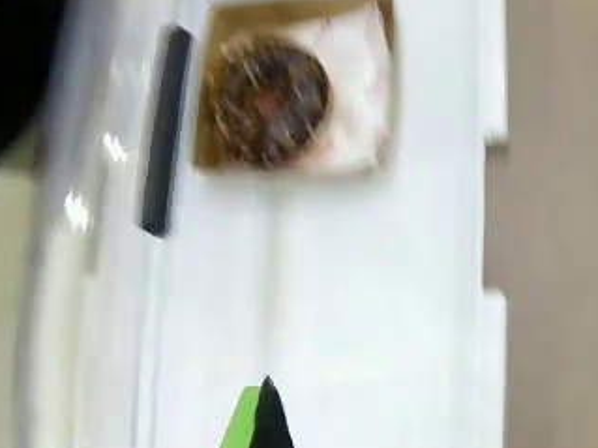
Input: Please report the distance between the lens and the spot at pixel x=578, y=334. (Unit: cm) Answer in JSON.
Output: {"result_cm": 40.1}
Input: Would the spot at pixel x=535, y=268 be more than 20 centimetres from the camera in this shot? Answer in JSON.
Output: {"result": true}
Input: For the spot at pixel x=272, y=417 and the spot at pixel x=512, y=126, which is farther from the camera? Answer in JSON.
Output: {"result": "spot at pixel x=512, y=126"}
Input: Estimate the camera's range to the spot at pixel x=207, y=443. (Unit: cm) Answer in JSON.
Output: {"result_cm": 45.7}
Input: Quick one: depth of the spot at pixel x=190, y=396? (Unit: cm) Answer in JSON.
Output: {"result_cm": 46.9}
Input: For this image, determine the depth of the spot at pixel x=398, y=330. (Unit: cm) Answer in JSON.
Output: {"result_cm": 43.2}
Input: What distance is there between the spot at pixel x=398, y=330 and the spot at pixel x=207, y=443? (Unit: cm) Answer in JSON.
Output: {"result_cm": 15.6}
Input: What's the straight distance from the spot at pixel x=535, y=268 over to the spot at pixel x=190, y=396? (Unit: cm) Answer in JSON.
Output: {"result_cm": 25.2}
